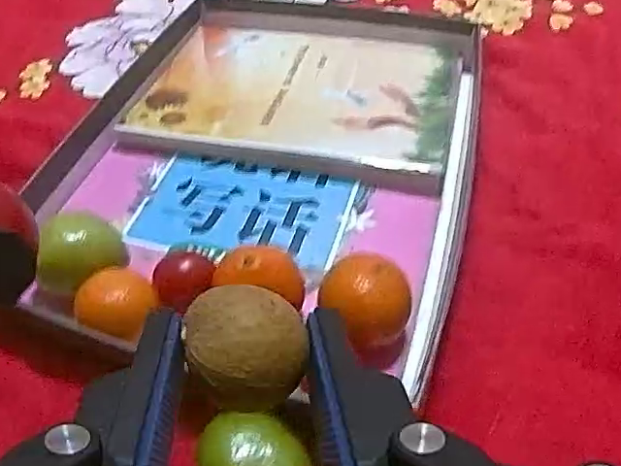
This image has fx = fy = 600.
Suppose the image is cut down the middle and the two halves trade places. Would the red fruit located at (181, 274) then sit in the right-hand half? yes
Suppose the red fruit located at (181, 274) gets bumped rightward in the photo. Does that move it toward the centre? yes
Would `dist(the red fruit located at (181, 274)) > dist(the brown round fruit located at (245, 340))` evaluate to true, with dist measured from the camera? yes
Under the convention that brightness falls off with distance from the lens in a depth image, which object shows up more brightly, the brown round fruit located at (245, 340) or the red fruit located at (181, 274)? the brown round fruit
